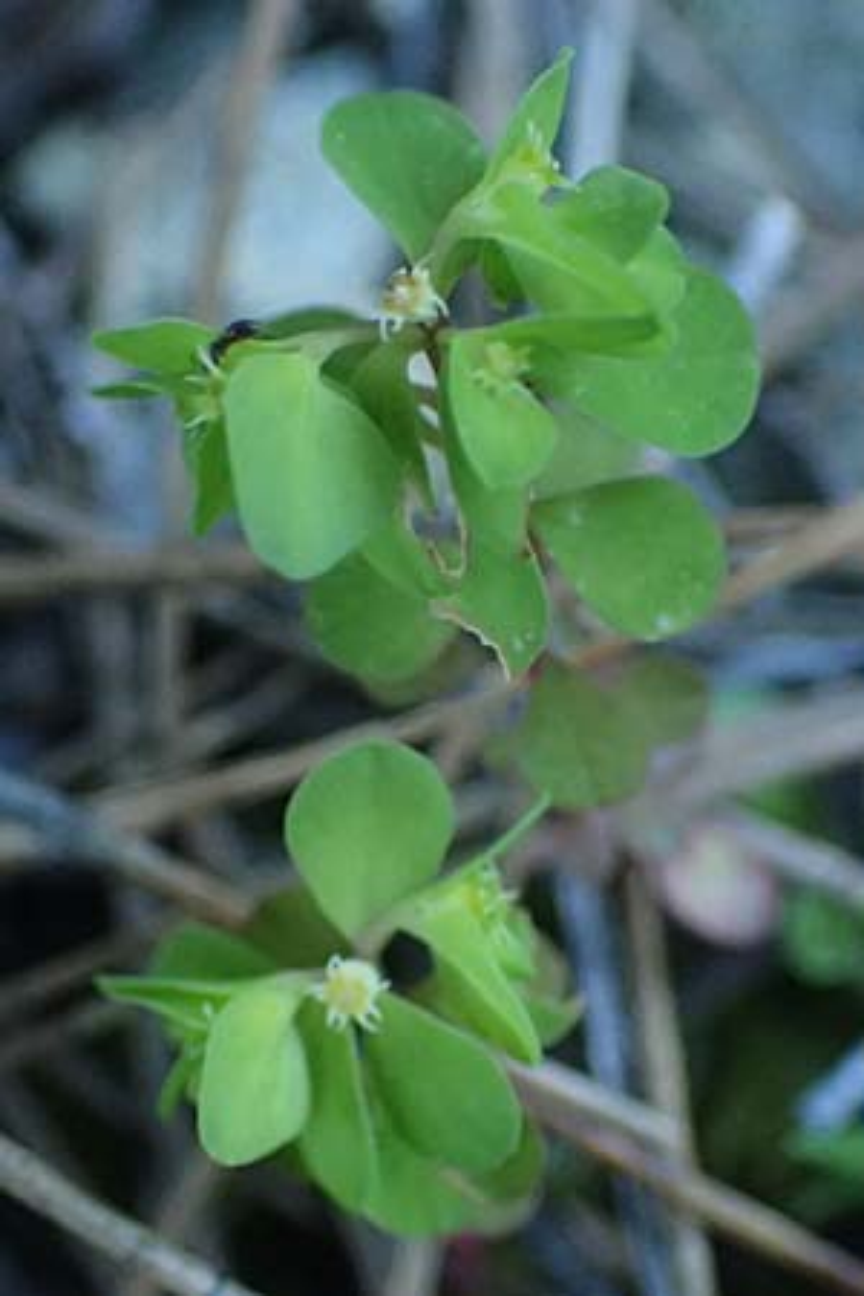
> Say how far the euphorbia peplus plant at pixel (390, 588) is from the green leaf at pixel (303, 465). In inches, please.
1.0 inches
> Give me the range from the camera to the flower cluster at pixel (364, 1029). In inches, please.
9.5 inches
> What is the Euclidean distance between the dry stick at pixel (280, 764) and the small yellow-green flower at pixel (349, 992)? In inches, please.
2.5 inches
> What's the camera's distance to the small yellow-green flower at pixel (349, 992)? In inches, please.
9.4 inches
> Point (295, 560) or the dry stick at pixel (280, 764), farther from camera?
The dry stick at pixel (280, 764)
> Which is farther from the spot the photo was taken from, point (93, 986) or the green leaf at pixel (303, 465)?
Point (93, 986)
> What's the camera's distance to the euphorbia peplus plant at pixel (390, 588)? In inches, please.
9.5 inches
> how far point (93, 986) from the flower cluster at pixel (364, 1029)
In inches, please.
3.0 inches
